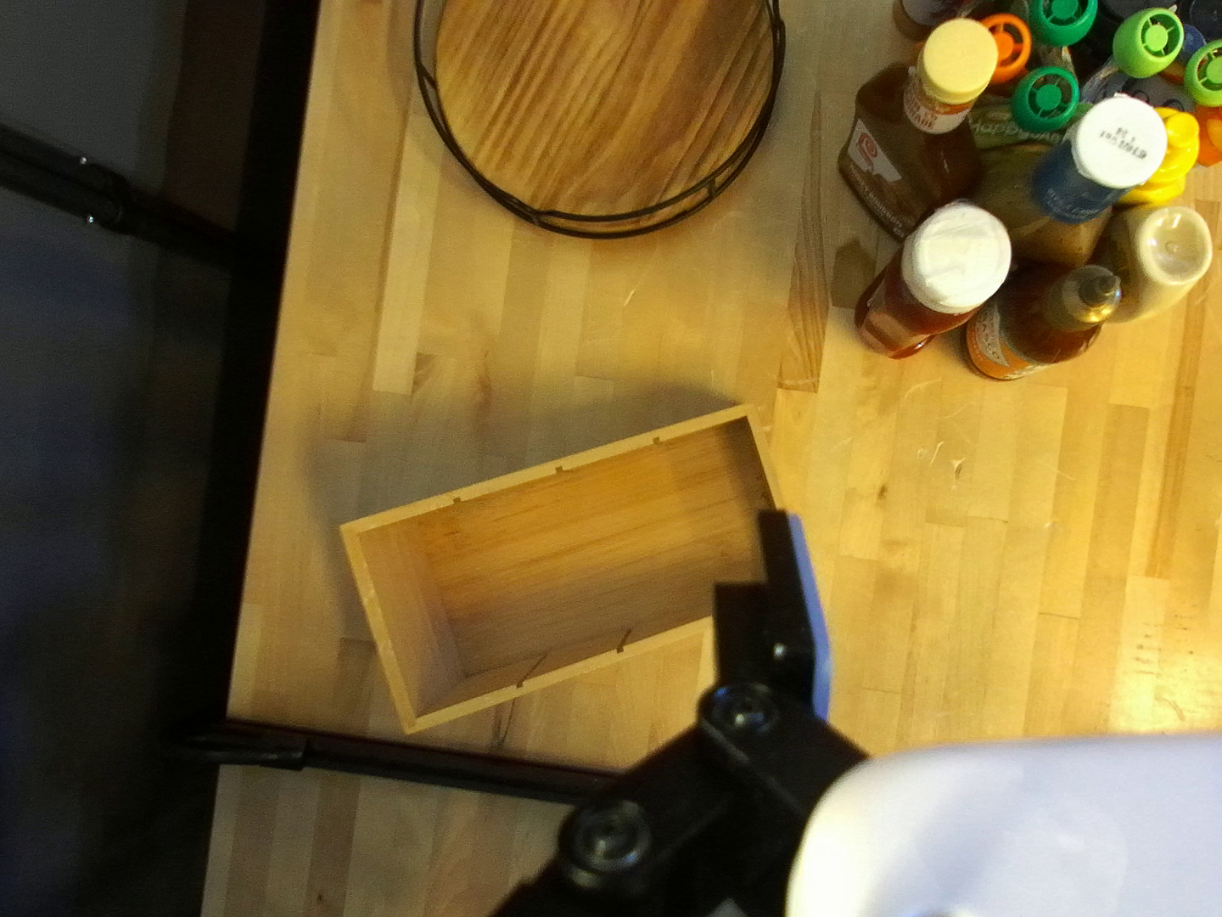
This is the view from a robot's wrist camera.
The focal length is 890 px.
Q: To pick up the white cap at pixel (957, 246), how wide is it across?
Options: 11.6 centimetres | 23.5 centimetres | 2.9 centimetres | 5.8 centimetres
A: 5.8 centimetres
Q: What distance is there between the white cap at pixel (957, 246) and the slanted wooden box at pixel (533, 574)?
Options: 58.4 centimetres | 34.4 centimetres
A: 34.4 centimetres
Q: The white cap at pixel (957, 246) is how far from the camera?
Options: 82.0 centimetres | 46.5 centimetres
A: 46.5 centimetres
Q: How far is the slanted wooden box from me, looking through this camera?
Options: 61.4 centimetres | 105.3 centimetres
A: 61.4 centimetres
